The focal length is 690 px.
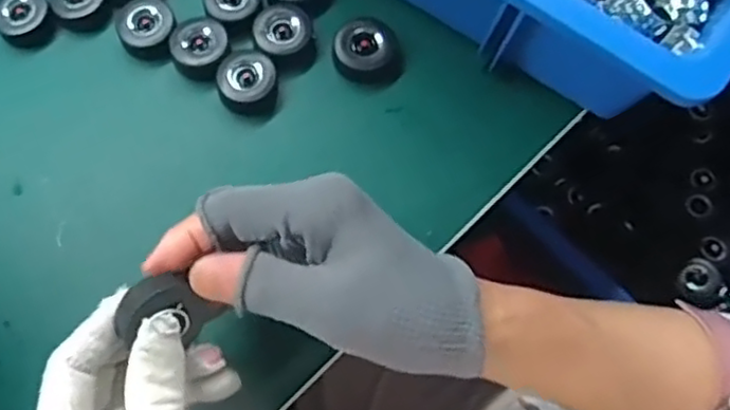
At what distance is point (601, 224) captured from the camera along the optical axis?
2.266ft

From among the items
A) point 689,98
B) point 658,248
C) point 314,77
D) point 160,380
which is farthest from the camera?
point 658,248

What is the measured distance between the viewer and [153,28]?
1.376 feet

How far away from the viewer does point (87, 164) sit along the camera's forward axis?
0.401m

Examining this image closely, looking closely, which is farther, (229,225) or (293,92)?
(293,92)

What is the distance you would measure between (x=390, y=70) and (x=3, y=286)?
26.6cm

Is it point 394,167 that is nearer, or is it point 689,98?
point 689,98

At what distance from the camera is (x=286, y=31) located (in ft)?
1.402

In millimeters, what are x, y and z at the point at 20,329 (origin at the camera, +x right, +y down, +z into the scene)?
(-194, 72, 368)

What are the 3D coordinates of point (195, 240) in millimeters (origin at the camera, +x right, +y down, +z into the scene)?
(-75, 16, 299)

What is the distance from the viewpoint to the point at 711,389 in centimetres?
38.8

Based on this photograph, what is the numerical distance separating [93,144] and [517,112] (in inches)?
10.18

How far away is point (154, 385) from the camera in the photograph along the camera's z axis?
28.1cm

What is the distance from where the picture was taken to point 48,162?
399 mm

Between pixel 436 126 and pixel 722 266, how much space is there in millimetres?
398

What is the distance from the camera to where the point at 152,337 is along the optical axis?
281mm

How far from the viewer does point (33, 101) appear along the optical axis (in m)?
0.411

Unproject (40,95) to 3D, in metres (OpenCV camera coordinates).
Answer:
(-0.208, -0.070, 0.413)

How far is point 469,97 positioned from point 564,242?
0.720 feet

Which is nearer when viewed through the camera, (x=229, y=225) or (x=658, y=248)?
(x=229, y=225)

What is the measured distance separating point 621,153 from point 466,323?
1.474 feet

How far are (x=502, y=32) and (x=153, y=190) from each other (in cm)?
21.6

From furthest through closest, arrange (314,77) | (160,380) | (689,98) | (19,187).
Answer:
1. (314,77)
2. (19,187)
3. (689,98)
4. (160,380)
